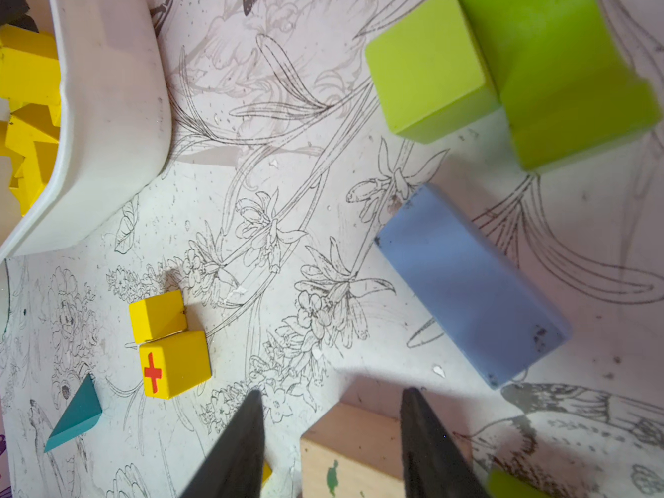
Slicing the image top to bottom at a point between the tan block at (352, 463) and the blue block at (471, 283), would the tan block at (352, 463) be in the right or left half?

left

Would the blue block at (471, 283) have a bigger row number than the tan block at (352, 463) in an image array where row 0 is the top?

no

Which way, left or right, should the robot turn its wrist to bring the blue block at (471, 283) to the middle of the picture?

right

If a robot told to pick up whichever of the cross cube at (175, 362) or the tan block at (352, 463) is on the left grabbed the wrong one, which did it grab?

the tan block

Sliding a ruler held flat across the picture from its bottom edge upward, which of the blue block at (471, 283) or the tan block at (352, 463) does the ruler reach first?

the tan block

